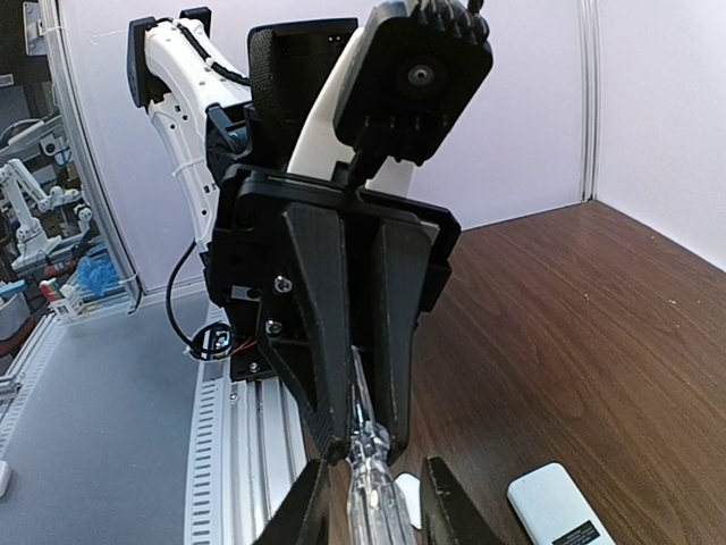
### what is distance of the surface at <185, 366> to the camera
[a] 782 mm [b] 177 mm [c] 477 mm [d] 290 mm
c

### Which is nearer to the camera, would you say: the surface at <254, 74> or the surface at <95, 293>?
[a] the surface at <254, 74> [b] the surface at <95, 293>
a

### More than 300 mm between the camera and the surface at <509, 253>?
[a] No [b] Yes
b

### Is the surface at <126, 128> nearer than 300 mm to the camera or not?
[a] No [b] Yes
a

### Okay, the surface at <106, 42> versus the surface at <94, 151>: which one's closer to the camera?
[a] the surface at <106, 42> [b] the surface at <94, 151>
a

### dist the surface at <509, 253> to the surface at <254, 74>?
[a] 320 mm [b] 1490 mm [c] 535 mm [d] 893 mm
c

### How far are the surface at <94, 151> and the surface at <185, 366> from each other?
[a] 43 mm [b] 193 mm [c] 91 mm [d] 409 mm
d

